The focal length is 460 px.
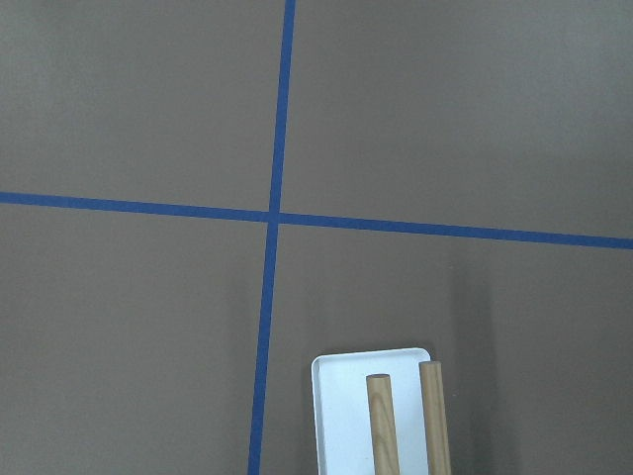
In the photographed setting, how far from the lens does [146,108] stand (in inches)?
16.81

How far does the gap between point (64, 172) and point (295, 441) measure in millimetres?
314

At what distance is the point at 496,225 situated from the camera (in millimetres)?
431

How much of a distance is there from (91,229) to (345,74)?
0.901 feet

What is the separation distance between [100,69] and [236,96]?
12.9 cm

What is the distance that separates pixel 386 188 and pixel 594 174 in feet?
0.67

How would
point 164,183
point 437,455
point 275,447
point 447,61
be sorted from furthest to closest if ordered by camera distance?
point 447,61 > point 164,183 > point 275,447 > point 437,455

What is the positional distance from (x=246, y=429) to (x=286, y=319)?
0.10 metres

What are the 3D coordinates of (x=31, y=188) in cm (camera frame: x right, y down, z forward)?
(-25.6, -4.6, 41.1)

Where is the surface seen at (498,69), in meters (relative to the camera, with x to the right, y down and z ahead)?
(0.179, -0.168, 0.452)

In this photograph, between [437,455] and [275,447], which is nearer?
[437,455]

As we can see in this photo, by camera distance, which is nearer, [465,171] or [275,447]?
[275,447]

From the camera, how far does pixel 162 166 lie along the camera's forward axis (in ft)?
1.38

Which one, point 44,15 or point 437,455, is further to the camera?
point 44,15

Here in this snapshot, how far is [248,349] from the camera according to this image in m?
0.40

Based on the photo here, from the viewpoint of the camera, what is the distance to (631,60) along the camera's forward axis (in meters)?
0.46

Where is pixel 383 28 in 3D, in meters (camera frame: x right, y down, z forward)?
(0.065, -0.208, 0.451)

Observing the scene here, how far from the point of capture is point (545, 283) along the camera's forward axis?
0.43 meters

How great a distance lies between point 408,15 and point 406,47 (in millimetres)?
35

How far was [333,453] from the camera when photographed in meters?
0.40

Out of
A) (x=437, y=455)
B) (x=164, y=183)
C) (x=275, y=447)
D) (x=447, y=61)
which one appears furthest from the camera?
(x=447, y=61)

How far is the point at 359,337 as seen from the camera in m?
0.41

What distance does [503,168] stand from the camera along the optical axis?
17.27 inches
